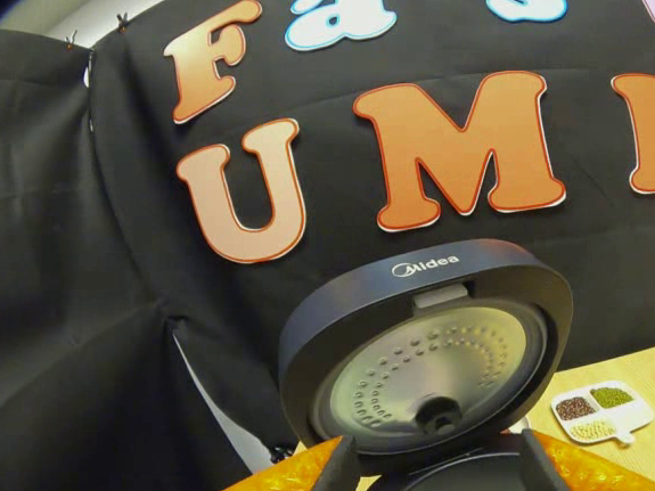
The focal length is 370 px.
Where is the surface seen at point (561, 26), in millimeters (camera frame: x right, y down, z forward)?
(405, -521, 487)

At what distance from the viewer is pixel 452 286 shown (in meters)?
0.188

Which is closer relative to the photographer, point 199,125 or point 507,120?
point 507,120

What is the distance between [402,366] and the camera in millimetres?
238

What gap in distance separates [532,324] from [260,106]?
705mm

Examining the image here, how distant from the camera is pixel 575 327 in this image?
1.918 feet

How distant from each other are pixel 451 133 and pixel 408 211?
181 millimetres

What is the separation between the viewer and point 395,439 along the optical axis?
0.920ft

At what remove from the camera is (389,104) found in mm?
623

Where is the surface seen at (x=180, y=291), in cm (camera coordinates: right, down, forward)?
(-40.3, 12.4, 92.3)

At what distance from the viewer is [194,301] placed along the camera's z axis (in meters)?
0.929

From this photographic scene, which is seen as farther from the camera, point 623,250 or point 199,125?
point 199,125

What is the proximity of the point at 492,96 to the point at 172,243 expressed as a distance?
2.705ft

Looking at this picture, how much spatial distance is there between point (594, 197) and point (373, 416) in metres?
0.591

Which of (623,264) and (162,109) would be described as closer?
(623,264)

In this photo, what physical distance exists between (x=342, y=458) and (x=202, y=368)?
3.208 ft

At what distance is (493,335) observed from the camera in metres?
0.234

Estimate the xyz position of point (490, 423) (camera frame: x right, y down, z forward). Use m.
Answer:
(0.151, 0.197, 0.288)

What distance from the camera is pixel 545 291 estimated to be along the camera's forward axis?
195 millimetres

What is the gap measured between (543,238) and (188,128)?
82.8 centimetres

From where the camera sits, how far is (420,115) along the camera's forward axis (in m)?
0.608
